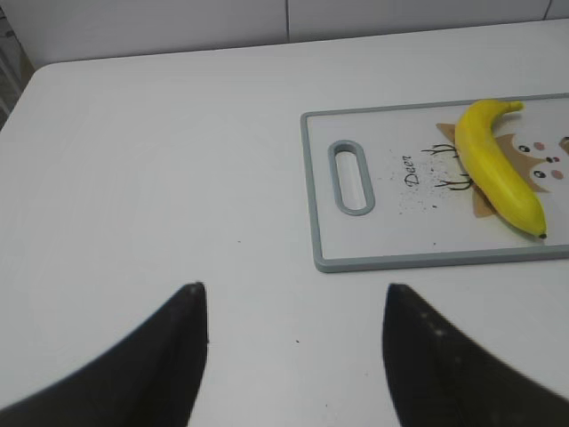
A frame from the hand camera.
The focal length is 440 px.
Query: Where's the board at (391,258) relative to the claw, left or right?
Result: Right
Query: Along the gripper's axis, how far is the board at (391,258) ahead of the jaws in mm?
Result: 256 millimetres
